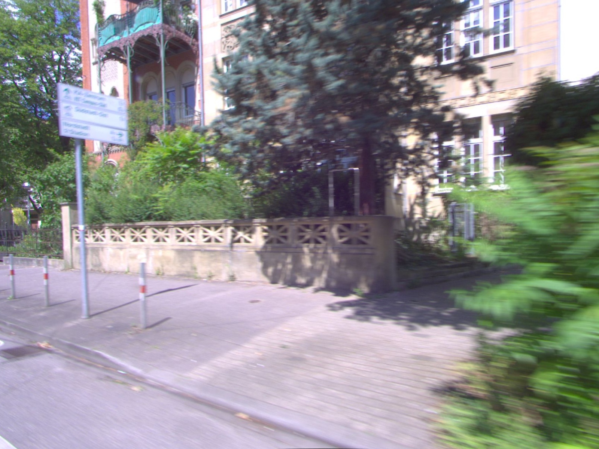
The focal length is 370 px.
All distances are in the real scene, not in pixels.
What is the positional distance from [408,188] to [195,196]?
6.90m

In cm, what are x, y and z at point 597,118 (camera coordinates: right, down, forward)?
(379, -131, 448)

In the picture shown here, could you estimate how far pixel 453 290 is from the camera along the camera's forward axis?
22.1 feet

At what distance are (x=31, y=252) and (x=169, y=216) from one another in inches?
284

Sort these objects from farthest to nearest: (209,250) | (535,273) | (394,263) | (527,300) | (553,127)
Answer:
(209,250)
(394,263)
(527,300)
(553,127)
(535,273)

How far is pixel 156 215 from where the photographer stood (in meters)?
10.8

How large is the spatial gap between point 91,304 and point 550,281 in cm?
710

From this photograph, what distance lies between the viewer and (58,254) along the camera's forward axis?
12867 mm

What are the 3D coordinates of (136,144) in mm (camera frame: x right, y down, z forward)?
(-7036, -3347, 16509)

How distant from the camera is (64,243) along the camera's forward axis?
40.4 ft

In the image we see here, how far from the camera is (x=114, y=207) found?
1118 centimetres

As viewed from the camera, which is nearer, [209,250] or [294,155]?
[294,155]

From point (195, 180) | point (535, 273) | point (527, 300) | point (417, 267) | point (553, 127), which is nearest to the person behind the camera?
point (535, 273)

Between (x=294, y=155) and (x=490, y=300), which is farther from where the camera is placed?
(x=294, y=155)

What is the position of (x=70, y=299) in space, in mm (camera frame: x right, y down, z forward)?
(-4419, 1405, 7378)

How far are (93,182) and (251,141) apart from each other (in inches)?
333

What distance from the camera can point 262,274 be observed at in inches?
323

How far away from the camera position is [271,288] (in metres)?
7.56

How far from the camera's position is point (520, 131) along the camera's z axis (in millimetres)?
5153

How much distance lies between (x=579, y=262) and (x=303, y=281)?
19.0ft

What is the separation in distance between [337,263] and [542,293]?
3486 millimetres

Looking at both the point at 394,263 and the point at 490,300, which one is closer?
the point at 490,300

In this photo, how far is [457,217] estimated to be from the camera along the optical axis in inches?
419
